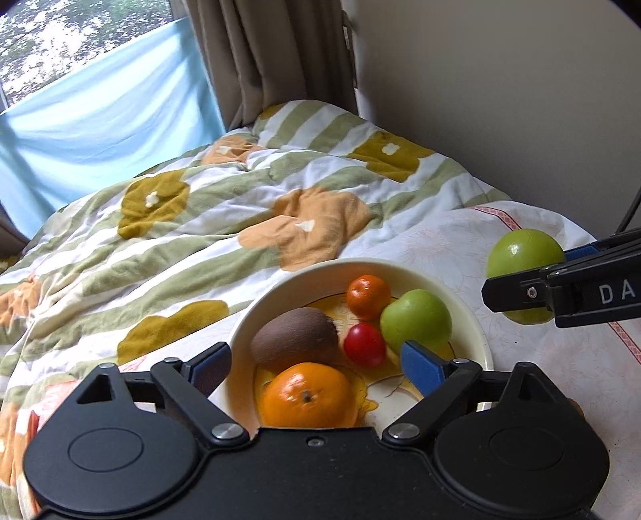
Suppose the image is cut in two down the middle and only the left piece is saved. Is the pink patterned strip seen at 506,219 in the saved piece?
No

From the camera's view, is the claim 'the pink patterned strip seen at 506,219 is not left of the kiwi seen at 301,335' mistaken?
No

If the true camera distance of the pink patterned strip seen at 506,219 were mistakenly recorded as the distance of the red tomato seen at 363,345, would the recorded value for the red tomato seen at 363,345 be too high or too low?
Too high

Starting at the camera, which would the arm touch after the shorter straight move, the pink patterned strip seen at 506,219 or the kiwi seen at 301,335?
The kiwi

